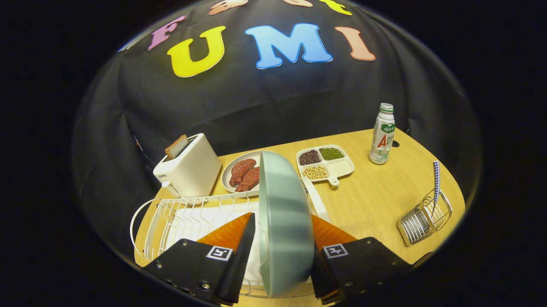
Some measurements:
| camera proximity the spot at pixel (214, 202) vs the spot at pixel (215, 163) | spot at pixel (214, 202) |
| estimated depth of the spot at pixel (218, 150) (m) | 0.669 |
| camera range to the spot at pixel (235, 229) (m) | 0.101 |
| measured depth of the spot at pixel (186, 209) (m) | 0.328 |
| 3D distance between the spot at pixel (235, 229) and the spot at pixel (350, 114) (m) | 0.714 |
| camera depth of the spot at pixel (350, 114) (m) | 0.596 |
| real distance the spot at pixel (215, 163) to the spot at pixel (218, 150) (m) | 0.245 |
